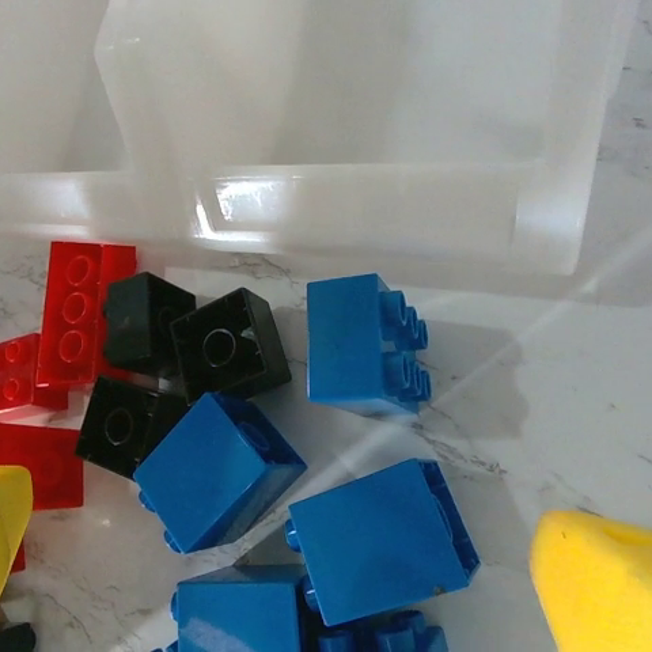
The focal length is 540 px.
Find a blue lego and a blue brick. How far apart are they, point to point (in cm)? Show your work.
Blue lego: at (222, 465), depth ~ 15.9 cm
Blue brick: at (382, 539), depth ~ 13.5 cm
Difference across the image ~ 4.5 cm
Depth difference = 15.9 - 13.5 = 2.4 cm
Total distance = sqrt(difference across the image**2 + depth difference**2) = sqrt(4.5**2 + 2.4**2) = 5.1 cm
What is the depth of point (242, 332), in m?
0.179
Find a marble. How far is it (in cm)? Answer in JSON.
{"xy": [567, 406], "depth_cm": 15.1}
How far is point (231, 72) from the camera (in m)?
0.185
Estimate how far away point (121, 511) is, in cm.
21.0
